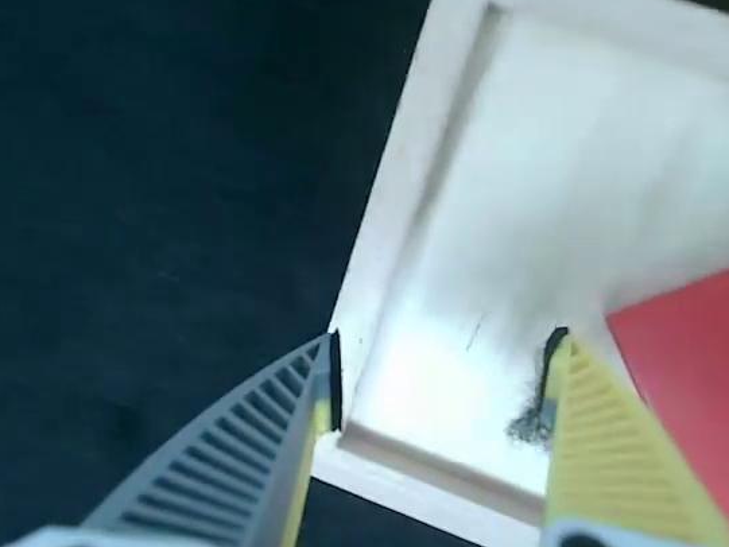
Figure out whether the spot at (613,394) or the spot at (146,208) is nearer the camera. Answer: spot at (613,394)
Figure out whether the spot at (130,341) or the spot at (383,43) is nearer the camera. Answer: spot at (383,43)
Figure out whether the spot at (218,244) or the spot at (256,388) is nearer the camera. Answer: spot at (256,388)
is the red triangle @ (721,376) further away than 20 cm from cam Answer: no
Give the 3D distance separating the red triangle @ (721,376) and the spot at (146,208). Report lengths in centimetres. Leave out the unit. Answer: 12.8
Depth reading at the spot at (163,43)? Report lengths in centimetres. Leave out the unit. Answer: 12.8
